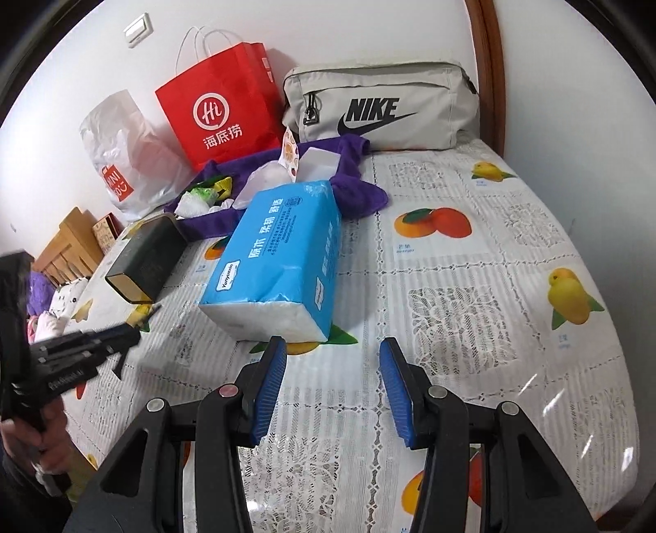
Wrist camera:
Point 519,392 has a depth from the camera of 12.4cm.
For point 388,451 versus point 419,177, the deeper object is point 419,177.
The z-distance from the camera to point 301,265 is 16.8cm.
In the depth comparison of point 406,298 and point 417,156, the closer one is point 406,298.
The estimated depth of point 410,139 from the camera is 37.2cm.
